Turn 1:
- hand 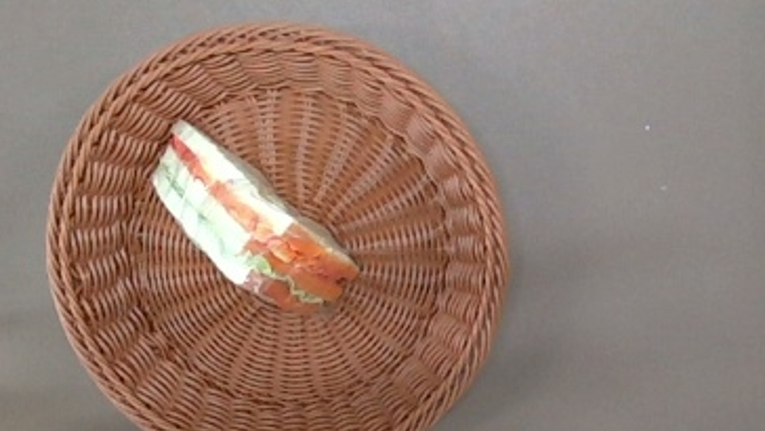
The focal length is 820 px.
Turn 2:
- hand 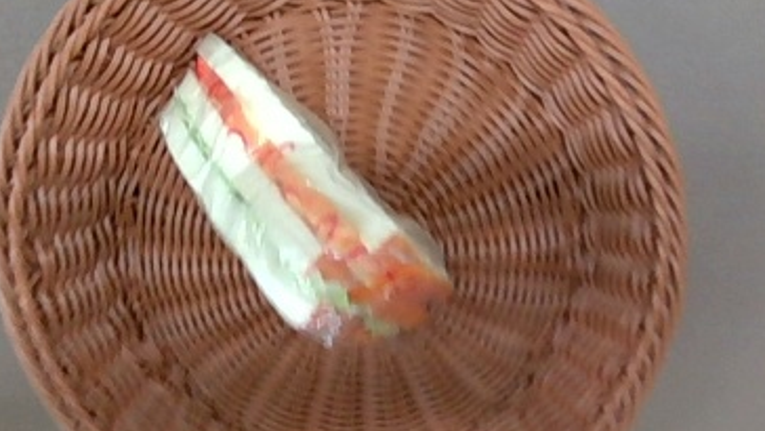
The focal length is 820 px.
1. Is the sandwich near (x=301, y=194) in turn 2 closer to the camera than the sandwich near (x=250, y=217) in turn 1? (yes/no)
yes
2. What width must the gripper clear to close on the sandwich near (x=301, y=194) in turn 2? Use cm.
5.3
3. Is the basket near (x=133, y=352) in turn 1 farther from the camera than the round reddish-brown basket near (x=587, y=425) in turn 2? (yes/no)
yes
